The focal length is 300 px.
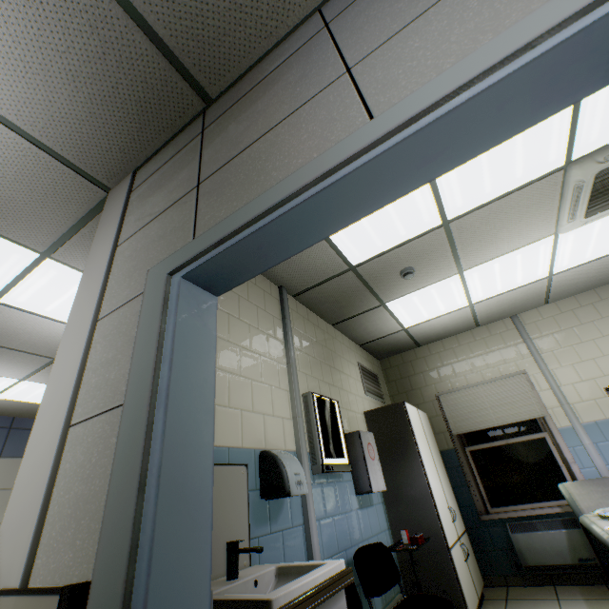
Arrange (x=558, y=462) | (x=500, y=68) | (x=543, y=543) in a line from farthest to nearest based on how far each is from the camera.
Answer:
(x=558, y=462) > (x=543, y=543) > (x=500, y=68)

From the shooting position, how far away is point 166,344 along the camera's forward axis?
3.53 ft

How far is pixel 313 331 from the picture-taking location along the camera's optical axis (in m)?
3.78

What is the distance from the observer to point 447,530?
325 cm

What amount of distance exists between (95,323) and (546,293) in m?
5.48

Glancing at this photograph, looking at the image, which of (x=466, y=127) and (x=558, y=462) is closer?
(x=466, y=127)

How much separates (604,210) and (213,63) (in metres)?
3.70

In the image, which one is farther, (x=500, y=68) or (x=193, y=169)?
(x=193, y=169)

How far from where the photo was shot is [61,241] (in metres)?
2.52

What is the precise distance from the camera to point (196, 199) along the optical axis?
1425 mm

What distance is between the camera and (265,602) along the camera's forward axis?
3.46 feet

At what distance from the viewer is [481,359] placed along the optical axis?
4973mm

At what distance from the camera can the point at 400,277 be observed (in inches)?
142

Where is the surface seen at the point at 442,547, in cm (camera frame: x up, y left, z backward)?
(-247, -140, -309)

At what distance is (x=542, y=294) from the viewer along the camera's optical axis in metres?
4.46

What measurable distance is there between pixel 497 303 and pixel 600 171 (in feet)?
7.39

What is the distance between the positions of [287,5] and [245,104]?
0.50 m

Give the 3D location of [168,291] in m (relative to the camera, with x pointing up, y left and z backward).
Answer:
(0.05, 0.54, -1.20)

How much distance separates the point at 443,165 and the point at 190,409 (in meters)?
1.13

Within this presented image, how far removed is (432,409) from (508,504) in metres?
1.50

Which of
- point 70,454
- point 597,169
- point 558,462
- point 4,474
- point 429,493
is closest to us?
point 70,454

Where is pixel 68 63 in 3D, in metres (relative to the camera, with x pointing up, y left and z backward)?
(1.24, 1.21, -1.56)

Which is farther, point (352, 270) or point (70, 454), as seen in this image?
point (352, 270)
